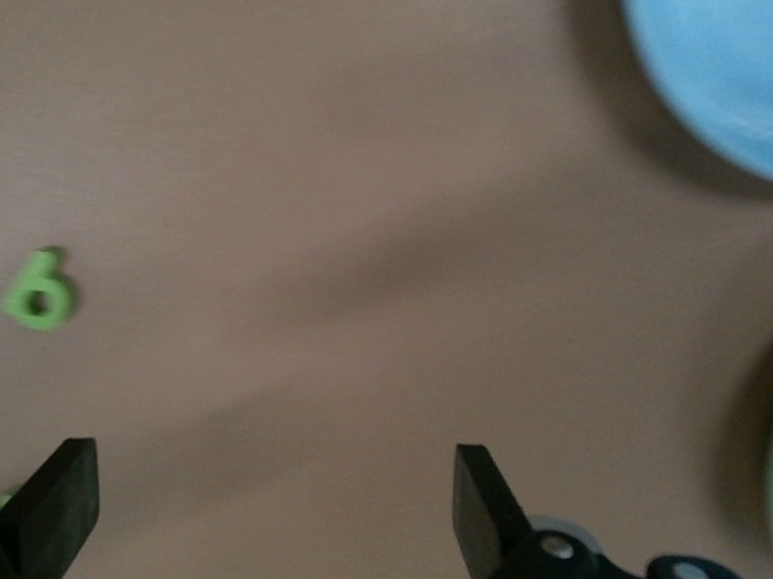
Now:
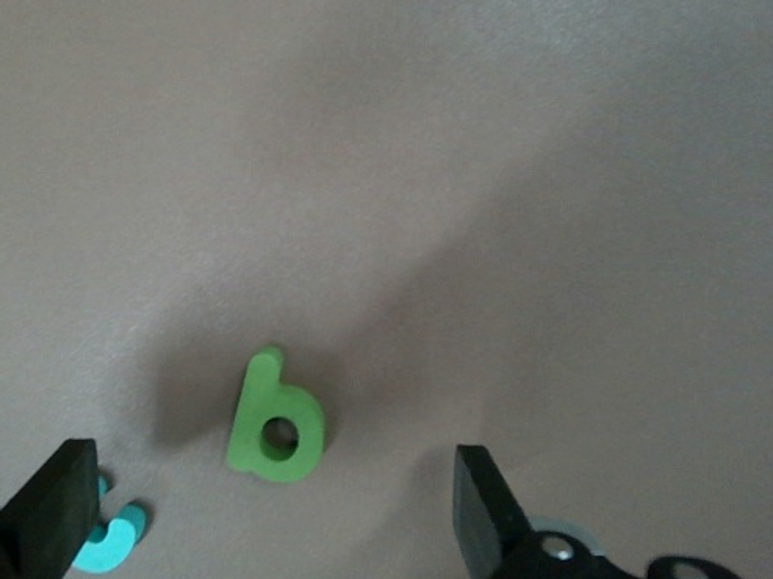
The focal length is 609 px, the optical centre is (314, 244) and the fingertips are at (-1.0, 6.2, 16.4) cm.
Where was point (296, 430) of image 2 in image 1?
[49, 302]
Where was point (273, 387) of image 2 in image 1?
[41, 273]
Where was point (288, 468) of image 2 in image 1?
[40, 321]
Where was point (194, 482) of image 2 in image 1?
out of view
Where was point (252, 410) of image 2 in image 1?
[23, 282]
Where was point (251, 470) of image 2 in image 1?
[14, 316]
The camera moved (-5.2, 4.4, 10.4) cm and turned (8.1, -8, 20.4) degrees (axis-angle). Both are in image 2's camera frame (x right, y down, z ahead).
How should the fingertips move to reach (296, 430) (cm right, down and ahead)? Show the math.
Same point in image 1: (49, 302)
Lens distortion: small
With the camera's turn undone = (49, 302) rotated by (-8.1, 8, -20.4) degrees = (187, 458)
Disparity in x = 187 − 296 = -109 px
Pixels from centre = 187 − 314 = -127 px
Depth = (focal length × move right − pixels from centre × move ahead) / disparity = (609 × (-5.2) − (-127) × 10.4) / (-109) = (-3166.8 − (-1320.8)) / (-109) = -1846 / (-109) = 16.9 cm
Right of the camera = (x − centre x) × depth / focal length = (296 − 314) × 16.9 / 609 = -0.5 cm
Down from the camera = (y − centre y) × depth / focal length = (430 − 244) × 16.9 / 609 = 5.2 cm
Offset = (right, down, depth) − fingertips = (-0.5, 5.2, 16.9) − (-1.0, 6.2, 16.4) = (0.5, -1.0, 0.5) cm
Between the fingers? maybe
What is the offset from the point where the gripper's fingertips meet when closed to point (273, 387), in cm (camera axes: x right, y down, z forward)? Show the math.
Same point in image 1: (41, 273)
Lens distortion: small
With the camera's turn undone = (41, 273) rotated by (-8.1, 8, -20.4) degrees = (171, 433)
Disparity in x = 171 − 273 = -102 px
Pixels from centre = 171 − 314 = -143 px
Depth = (focal length × move right − pixels from centre × move ahead) / disparity = (609 × (-5.2) − (-143) × 10.4) / (-102) = (-3166.8 − (-1487.2)) / (-102) = -1679.6 / (-102) = 16.5 cm
Right of the camera = (x − centre x) × depth / focal length = (273 − 314) × 16.5 / 609 = -1.1 cm
Down from the camera = (y − centre y) × depth / focal length = (387 − 244) × 16.5 / 609 = 3.9 cm
Offset = (right, down, depth) − fingertips = (-1.1, 3.9, 16.5) − (-1.0, 6.2, 16.4) = (-0.1, -2.3, 0.1) cm
Between the fingers? no
